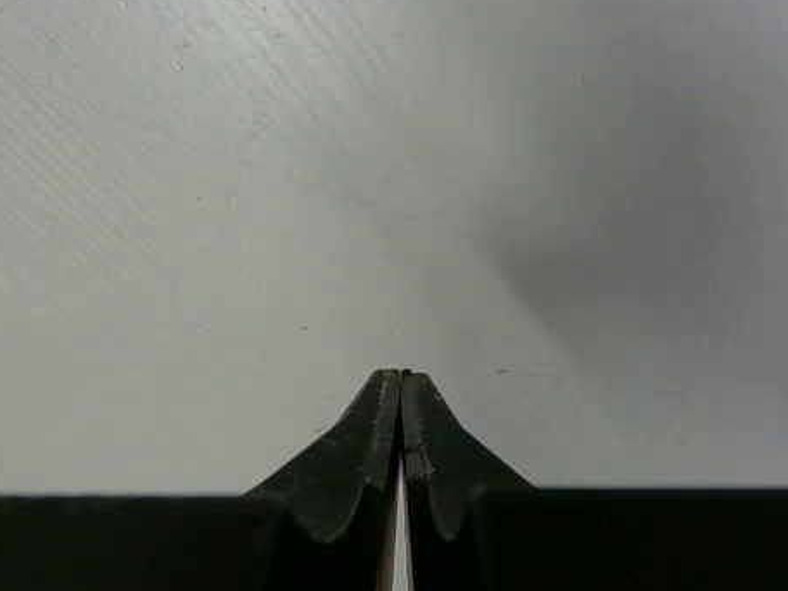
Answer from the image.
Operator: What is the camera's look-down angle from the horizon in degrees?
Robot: 56°.
